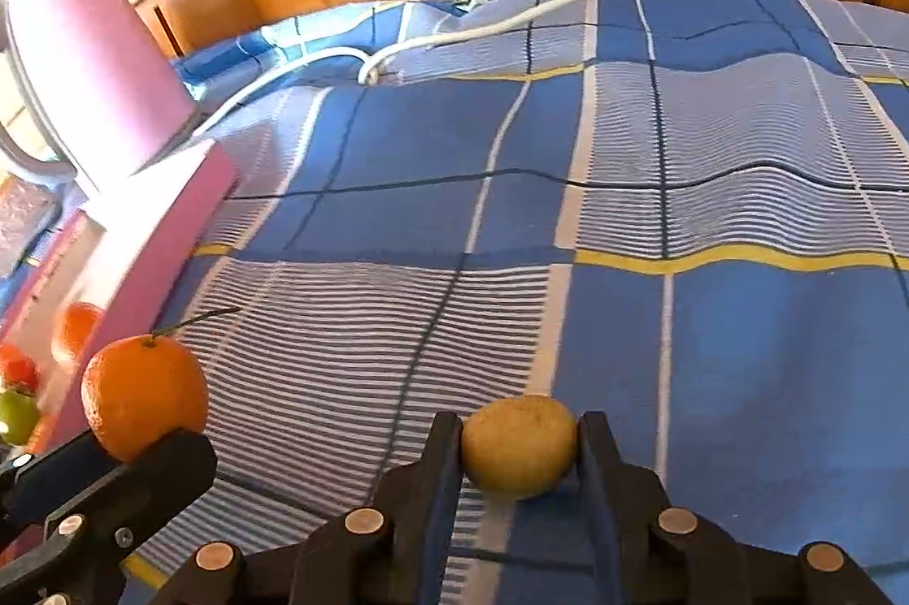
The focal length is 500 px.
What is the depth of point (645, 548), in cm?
7.4
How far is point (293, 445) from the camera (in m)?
0.150
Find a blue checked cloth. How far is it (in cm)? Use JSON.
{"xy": [856, 265], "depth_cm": 14.9}
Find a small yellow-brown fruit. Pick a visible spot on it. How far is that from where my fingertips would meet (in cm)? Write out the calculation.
Where the fingertips would meet: pixel (522, 429), depth: about 12.9 cm
Small yellow-brown fruit: pixel (518, 445), depth: about 10.9 cm
Ahead = object depth - fingertip depth = 10.9 - 12.9 = -2.0 cm
Right of the fingertips: about -0.1 cm
Down from the fingertips: about -0.2 cm
Distance = sqrt(ahead^2 + right^2 + down^2) = sqrt((-2.0)^2 + (-0.1)^2 + (-0.2)^2) = 2.0 cm
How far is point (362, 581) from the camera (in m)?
0.067
